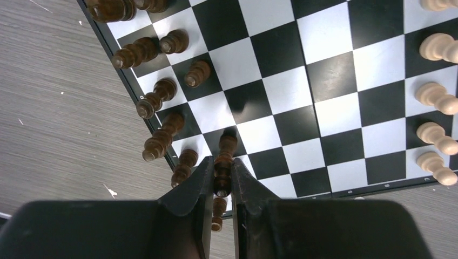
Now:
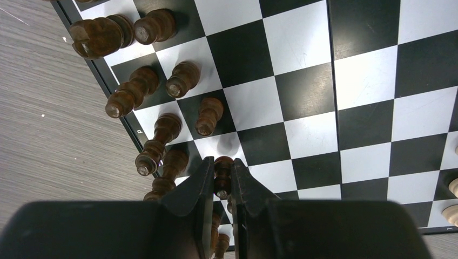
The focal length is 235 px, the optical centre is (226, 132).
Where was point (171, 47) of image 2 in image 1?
[164, 18]
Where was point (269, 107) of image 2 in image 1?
[248, 66]
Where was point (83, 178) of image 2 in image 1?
[96, 152]
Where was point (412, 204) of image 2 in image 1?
[387, 155]
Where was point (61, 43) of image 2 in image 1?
[78, 26]
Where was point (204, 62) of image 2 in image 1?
[191, 29]
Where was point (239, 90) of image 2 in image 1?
[222, 53]
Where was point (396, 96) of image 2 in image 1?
[354, 48]
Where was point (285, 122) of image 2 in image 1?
[263, 79]
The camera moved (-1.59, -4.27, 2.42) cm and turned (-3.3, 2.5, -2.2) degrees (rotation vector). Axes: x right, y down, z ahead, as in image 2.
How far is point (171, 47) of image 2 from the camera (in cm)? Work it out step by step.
Same point in image 1: (164, 18)
Lens distortion: small
Corrected for the turn = (164, 18) rotated by (3.3, -2.5, 2.2) degrees = (156, -3)
Parallax in y = -3 - 47 = -50 px
Pixels from centre = -3 - 132 = -135 px
Depth = (focal length * move down - pixels from centre * move ahead) / parallax = (235 * (-4.27) - (-135) * 2.42) / (-50) = (-1003.45 - (-326.7)) / (-50) = -676.75 / (-50) = 13.5 cm
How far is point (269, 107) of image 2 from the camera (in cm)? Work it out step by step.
Same point in image 1: (248, 66)
Lens distortion: small
Corrected for the turn = (248, 66) rotated by (3.3, -2.5, 2.2) degrees = (241, 52)
Parallax in y = 52 - 107 = -55 px
Pixels from centre = 52 - 132 = -80 px
Depth = (focal length * move down - pixels from centre * move ahead) / parallax = (235 * (-4.27) - (-80) * 2.42) / (-55) = (-1003.45 - (-193.6)) / (-55) = -809.85 / (-55) = 14.7 cm
